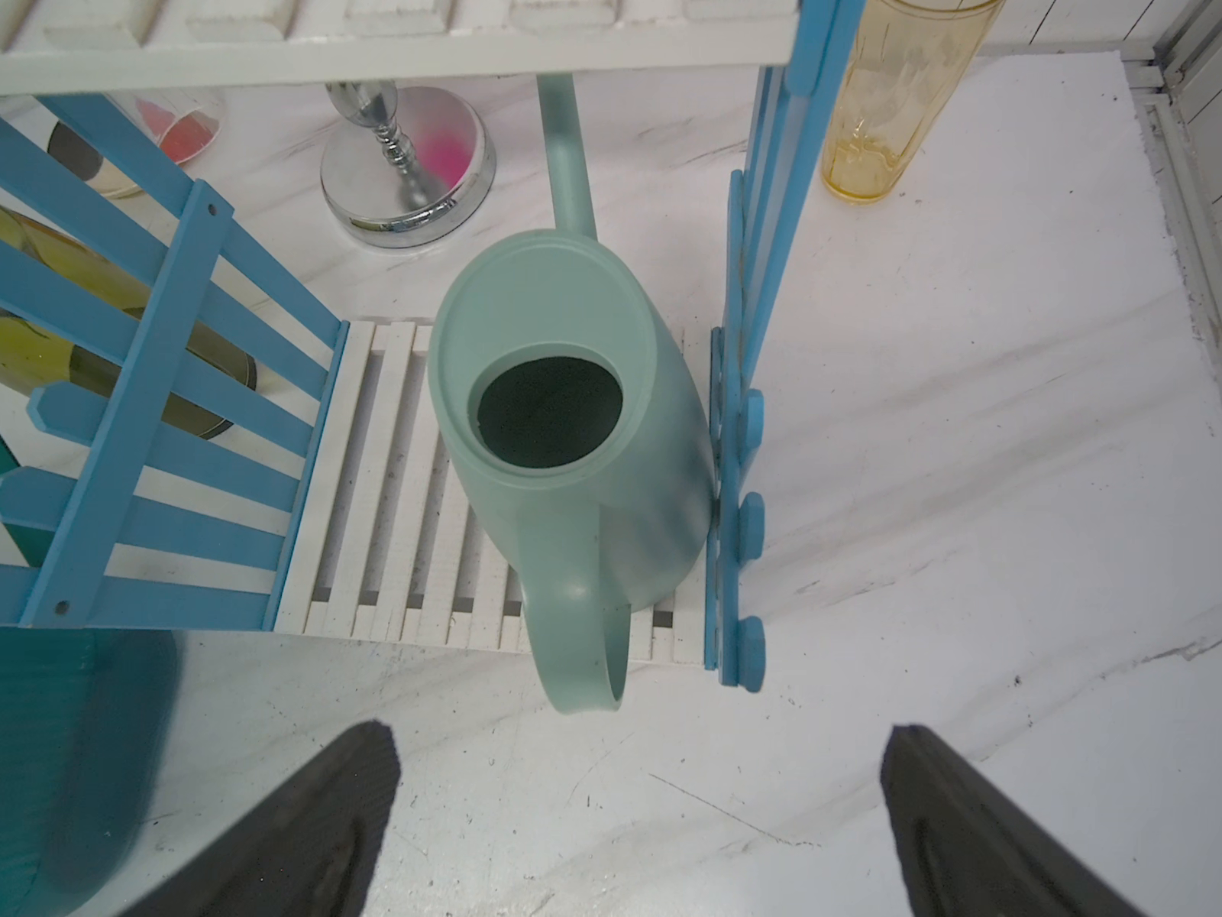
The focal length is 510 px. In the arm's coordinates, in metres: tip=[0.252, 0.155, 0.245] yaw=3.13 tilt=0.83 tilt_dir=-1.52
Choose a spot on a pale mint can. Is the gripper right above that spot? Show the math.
Pale mint can: at (640, 493)
Where the gripper would land: (675, 695)
Gap right in the image: about -0.008 m
Gap up in the image: about 0.070 m
Image right, in the arm's axes = (cos(yaw), sin(yaw)) = (cos(3.13), sin(3.13)) = (-1.000, 0.012)
Image up, in the arm's axes = (-sin(yaw), cos(yaw)) = (-0.012, -1.000)
Move = gap right * image right + gap up * image up = -0.008 * (-1.000, 0.012) + 0.070 * (-0.012, -1.000) = (0.007, -0.070) m
Goal = tip + move = (0.252, 0.155) + (0.007, -0.070) = (0.259, 0.085) m
Distance to move = sqrt(0.007^2 + (-0.070)^2) = 0.070 m
Lined up (within 0.02 m)? 0.070 >= 0.02, so no
